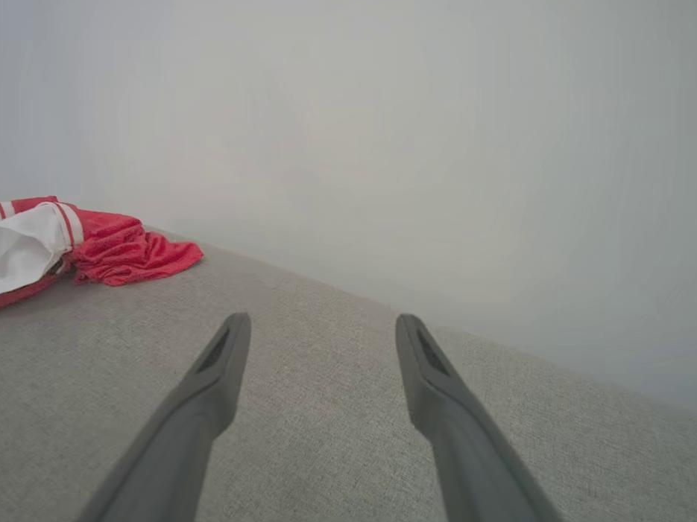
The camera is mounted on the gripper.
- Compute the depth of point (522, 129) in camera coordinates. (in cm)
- Approx. 38.2 cm
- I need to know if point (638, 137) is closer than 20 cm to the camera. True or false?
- False
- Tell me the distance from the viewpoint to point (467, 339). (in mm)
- Approx. 333 mm
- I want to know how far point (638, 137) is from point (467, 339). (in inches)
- Approx. 9.4 in
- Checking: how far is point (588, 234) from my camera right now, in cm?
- Approx. 39.4 cm
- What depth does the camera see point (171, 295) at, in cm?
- Approx. 33.3 cm
